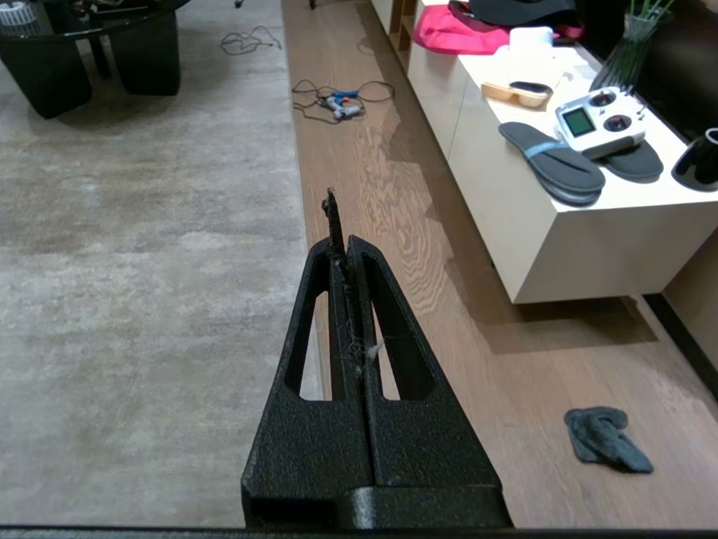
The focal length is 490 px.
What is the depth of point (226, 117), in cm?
189.8
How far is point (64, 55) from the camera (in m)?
1.80
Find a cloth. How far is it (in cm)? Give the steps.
Pixel: (605, 437)
Edge pixels: (604, 464), (616, 408)
Size in the image = √((616 - 604)² + (464 - 408)²) = 57 px
True size ≈ 12.1 cm
Distance = focal length × true size / size in the image = 490 × 12.1 / 57 = 104.0 cm
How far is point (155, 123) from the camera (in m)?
1.87
